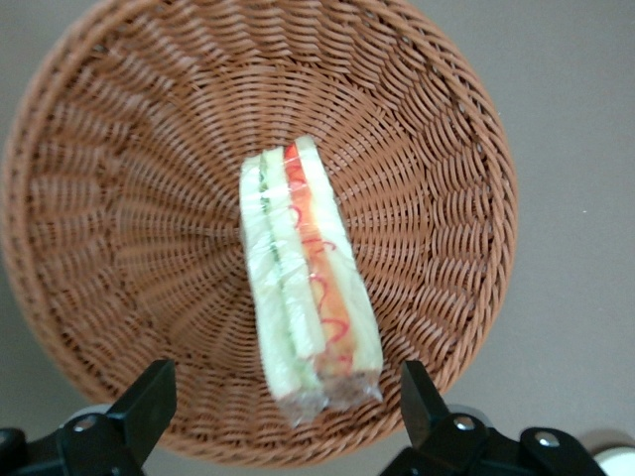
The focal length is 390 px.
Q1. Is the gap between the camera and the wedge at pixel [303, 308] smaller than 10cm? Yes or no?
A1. no

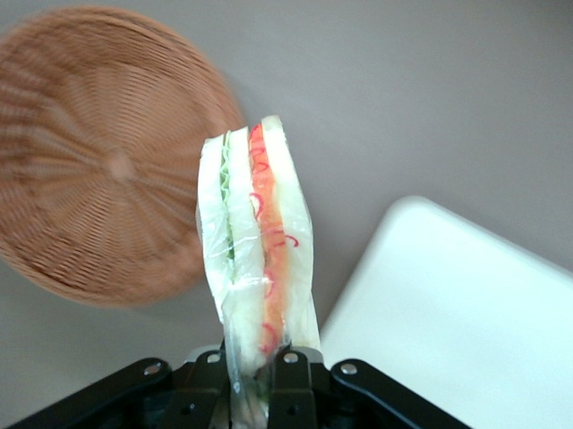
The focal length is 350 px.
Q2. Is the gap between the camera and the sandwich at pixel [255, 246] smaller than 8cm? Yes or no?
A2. no

